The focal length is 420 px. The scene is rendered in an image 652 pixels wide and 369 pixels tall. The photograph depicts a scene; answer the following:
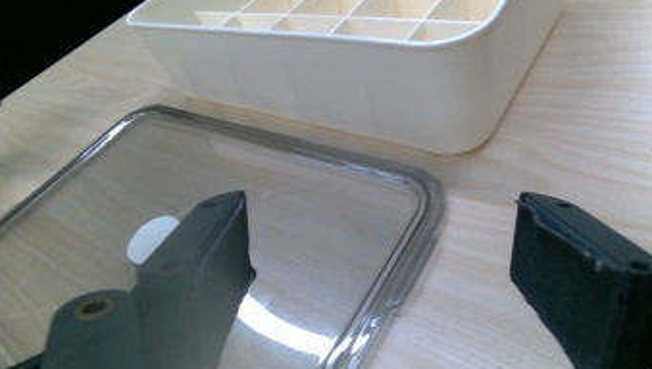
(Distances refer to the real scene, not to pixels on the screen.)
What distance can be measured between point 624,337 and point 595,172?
0.526ft

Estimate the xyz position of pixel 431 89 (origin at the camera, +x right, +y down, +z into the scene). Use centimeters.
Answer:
(5.0, -4.5, 19.7)

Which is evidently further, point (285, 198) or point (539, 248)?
point (285, 198)

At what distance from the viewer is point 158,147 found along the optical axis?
335 millimetres

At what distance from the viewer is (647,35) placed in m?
0.254

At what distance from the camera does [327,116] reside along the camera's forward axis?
262mm

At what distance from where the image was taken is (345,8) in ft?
1.148

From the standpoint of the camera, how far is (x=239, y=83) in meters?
0.292

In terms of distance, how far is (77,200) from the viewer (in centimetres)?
31.9

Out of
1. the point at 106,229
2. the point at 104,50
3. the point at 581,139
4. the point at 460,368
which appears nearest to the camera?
the point at 460,368

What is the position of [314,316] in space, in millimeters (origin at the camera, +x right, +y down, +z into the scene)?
(-5, 61, 192)

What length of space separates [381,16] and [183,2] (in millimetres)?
178

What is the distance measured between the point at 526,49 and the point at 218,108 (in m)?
0.230

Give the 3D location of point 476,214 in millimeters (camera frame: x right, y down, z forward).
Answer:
(74, 15, 203)

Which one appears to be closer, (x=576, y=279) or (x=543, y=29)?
(x=576, y=279)

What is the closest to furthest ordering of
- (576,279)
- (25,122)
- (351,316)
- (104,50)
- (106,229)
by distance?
(576,279), (351,316), (106,229), (25,122), (104,50)

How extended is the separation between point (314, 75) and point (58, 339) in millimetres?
200

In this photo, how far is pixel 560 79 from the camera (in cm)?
25.0

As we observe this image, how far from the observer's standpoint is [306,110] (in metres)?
0.272

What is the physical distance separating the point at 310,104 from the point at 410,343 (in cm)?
15.5

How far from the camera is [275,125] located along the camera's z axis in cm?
30.4

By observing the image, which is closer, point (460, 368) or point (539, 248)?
point (539, 248)

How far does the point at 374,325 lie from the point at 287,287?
0.050m
